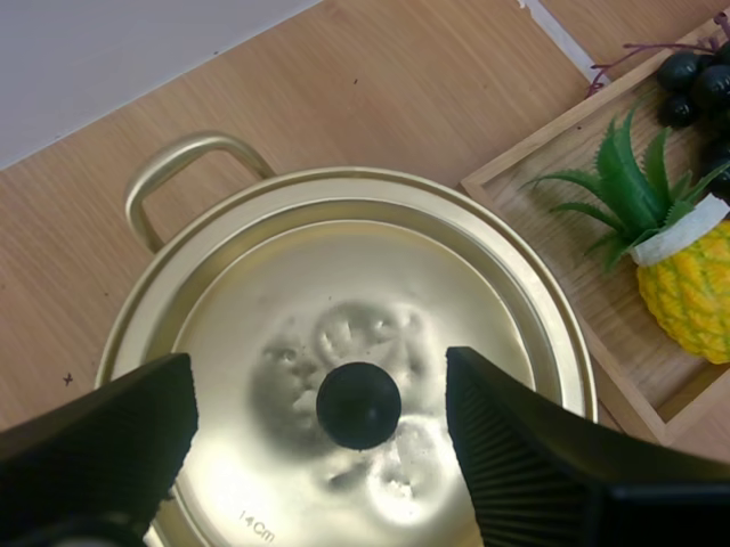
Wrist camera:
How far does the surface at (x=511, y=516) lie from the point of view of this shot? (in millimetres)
Depth: 77 mm.
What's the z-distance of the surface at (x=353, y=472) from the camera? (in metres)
The surface at (x=353, y=472) sits about 0.145 m away.
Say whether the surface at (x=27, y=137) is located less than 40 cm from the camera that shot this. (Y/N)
Y.
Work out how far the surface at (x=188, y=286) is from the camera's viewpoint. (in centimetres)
I'd estimate 15.6 cm.
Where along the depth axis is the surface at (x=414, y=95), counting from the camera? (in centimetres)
26.5 cm, roughly.
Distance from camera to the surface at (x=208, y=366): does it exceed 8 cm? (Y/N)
Y.
